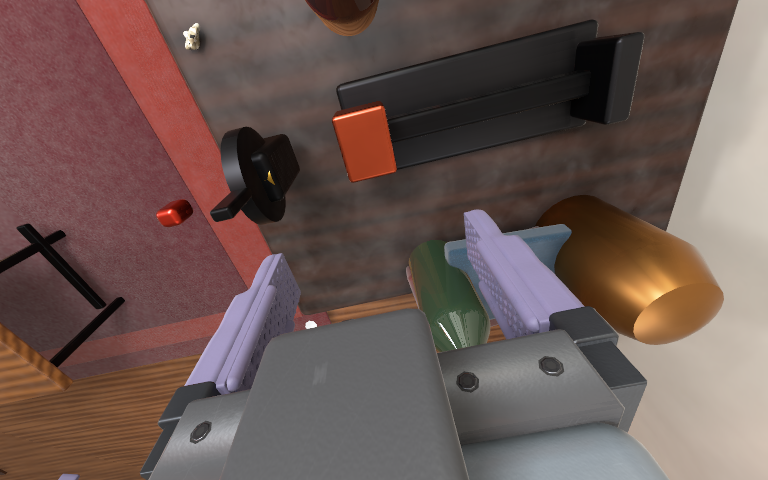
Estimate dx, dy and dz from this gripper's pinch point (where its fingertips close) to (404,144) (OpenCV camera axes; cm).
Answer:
(3.3, -14.5, 26.4)

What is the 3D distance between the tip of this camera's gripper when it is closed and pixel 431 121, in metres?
0.271

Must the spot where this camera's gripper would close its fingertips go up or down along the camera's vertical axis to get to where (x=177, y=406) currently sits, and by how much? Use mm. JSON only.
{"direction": "down", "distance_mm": 40}

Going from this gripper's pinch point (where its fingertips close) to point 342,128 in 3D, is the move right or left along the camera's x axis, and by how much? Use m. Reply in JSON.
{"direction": "left", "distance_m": 0.042}

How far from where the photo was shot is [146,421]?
2.119 metres

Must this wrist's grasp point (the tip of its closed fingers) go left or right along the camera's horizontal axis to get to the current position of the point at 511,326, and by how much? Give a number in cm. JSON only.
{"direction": "right", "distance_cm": 5.1}

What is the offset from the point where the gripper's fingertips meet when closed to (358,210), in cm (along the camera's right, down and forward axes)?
(-3.8, -5.6, 32.5)

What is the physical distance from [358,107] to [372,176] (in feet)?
0.260

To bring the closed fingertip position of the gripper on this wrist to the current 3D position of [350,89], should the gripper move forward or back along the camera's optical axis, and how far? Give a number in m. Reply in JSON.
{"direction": "forward", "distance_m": 0.224}

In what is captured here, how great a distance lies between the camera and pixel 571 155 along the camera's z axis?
45.8 centimetres

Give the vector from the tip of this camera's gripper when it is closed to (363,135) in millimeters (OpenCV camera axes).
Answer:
(-19, -124, 170)

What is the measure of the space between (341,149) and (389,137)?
0.184 ft

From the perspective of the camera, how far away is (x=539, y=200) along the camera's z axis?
494 millimetres

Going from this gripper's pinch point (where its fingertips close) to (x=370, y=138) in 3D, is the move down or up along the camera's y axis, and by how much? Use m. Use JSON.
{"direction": "up", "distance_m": 0.122}

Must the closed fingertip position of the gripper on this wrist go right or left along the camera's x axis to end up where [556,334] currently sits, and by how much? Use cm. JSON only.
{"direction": "right", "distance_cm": 4.3}

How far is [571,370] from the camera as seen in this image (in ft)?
0.198

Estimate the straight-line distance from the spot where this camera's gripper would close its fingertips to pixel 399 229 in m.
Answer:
0.350

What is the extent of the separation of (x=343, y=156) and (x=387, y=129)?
0.059 meters

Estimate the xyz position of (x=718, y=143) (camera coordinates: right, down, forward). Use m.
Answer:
(0.576, -0.166, 0.507)

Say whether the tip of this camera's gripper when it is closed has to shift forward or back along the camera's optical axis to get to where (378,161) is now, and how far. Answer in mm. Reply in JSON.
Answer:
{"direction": "forward", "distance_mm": 186}
